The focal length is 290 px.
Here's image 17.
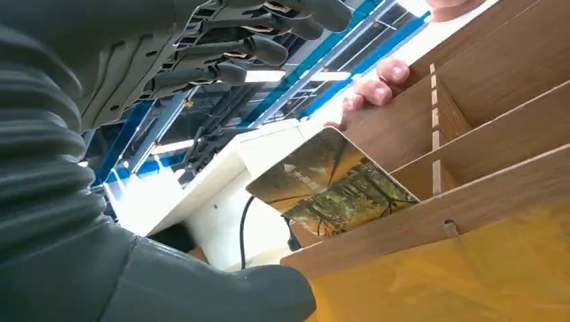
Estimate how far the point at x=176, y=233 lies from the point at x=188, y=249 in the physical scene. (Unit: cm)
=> 7.3
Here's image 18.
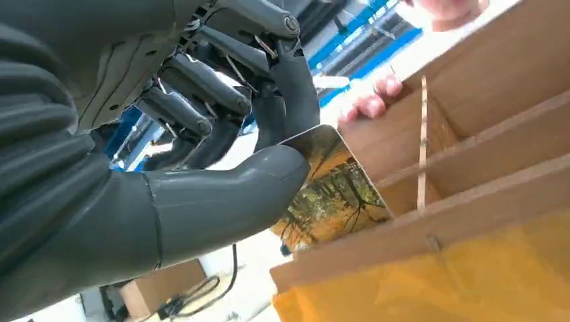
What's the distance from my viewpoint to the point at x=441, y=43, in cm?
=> 67.1
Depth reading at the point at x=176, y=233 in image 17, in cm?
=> 107.2
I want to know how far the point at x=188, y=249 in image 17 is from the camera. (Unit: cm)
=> 106.7
